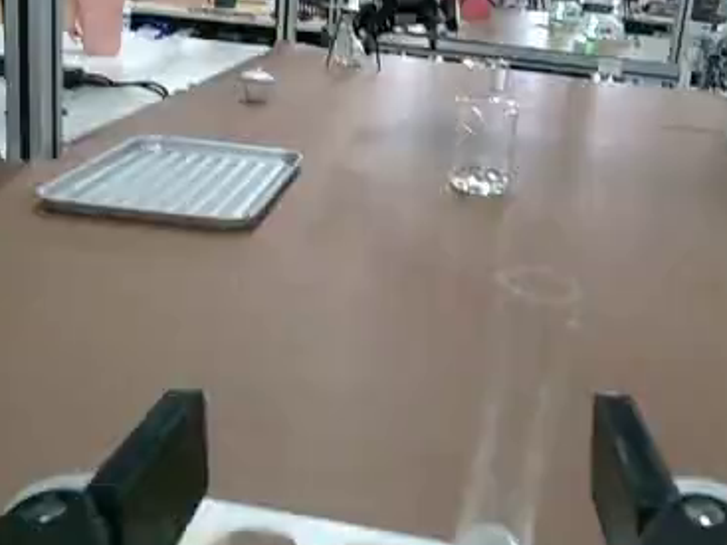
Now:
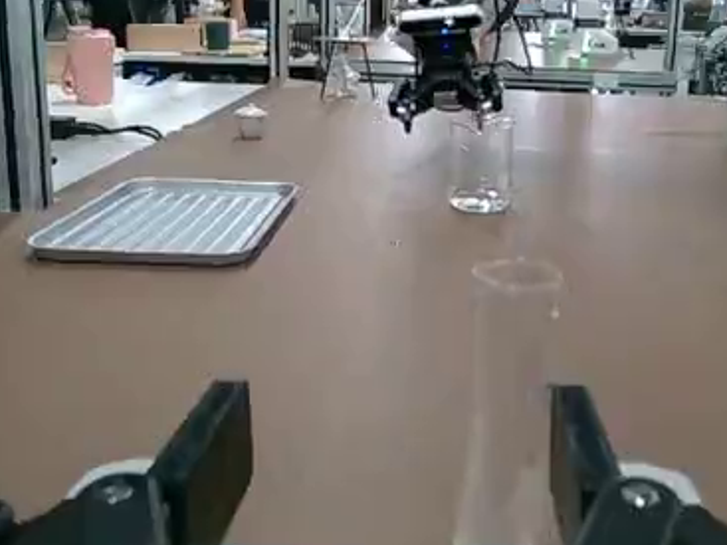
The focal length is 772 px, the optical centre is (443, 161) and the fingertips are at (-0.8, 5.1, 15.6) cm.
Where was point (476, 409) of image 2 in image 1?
[490, 399]
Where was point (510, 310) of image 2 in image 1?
[530, 317]
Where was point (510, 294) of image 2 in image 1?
[531, 303]
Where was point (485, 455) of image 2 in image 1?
[497, 443]
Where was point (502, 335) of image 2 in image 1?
[518, 341]
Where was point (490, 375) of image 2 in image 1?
[505, 374]
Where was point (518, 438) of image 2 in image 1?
[526, 426]
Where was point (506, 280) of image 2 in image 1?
[526, 289]
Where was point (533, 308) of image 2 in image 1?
[553, 317]
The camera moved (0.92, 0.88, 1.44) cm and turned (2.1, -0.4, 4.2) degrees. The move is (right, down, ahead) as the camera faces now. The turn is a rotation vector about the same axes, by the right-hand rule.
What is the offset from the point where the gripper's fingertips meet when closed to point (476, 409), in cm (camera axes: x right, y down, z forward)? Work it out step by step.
Same point in image 1: (490, 399)
Lens distortion: small
Without the rotation = (490, 399) rotated by (-2.1, 0.4, -4.2) degrees = (515, 426)
Parallax in x = 515 - 476 = 39 px
Pixels from centre = 515 - 443 = 72 px
Depth = (focal length * move right - pixels from centre * move ahead) / parallax = (772 * 0.92 - 72 * 1.44) / 39 = (710.24 - 103.68) / 39 = 606.56 / 39 = 15.6 cm
Right of the camera = (x - centre x) * depth / focal length = (476 - 443) * 15.6 / 772 = 0.7 cm
Down from the camera = (y - centre y) * depth / focal length = (409 - 161) * 15.6 / 772 = 5.0 cm
Offset = (right, down, depth) - fingertips = (0.7, 5.0, 15.6) - (-0.8, 5.1, 15.6) = (1.5, -0.1, 0.0) cm
Would closing now pinch that exact spot? yes
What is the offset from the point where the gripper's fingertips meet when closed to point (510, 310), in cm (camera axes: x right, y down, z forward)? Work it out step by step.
Same point in image 1: (530, 317)
Lens distortion: small
Without the rotation = (530, 317) rotated by (-2.1, 0.4, -4.2) degrees = (549, 340)
Parallax in x = 549 - 510 = 39 px
Pixels from centre = 549 - 443 = 106 px
Depth = (focal length * move right - pixels from centre * move ahead) / parallax = (772 * 0.92 - 106 * 1.44) / 39 = (710.24 - 152.64) / 39 = 557.6 / 39 = 14.3 cm
Right of the camera = (x - centre x) * depth / focal length = (510 - 443) * 14.3 / 772 = 1.2 cm
Down from the camera = (y - centre y) * depth / focal length = (310 - 161) * 14.3 / 772 = 2.8 cm
Offset = (right, down, depth) - fingertips = (1.2, 2.8, 14.3) - (-0.8, 5.1, 15.6) = (2.0, -2.3, -1.3) cm
Would closing now pinch that exact spot? no
